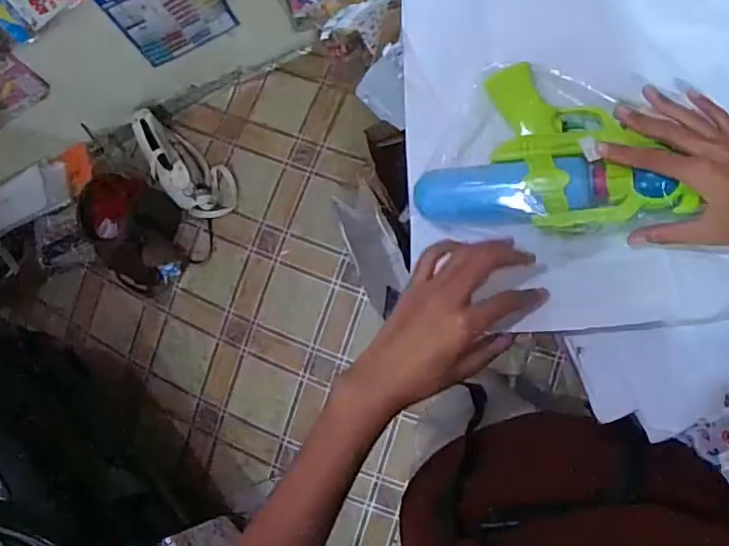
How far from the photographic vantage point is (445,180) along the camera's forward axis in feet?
1.59

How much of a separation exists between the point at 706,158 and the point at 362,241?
1.03 metres

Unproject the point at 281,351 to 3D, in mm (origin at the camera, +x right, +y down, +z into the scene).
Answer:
(-217, 203, 1541)

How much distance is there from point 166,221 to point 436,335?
1.32m

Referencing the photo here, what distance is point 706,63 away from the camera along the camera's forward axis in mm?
449

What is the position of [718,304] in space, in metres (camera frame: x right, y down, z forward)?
(0.258, 0.033, 0.397)

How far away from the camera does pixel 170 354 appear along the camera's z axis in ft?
5.28

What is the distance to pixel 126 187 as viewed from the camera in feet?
5.00

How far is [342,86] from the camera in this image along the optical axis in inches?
63.00

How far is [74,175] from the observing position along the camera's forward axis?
1.63 m

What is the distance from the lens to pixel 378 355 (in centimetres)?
42.0

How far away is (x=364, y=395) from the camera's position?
1.370 feet

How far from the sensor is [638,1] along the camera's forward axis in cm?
47.1

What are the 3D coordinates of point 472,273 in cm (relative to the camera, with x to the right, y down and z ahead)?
(7.3, 0.1, 40.9)
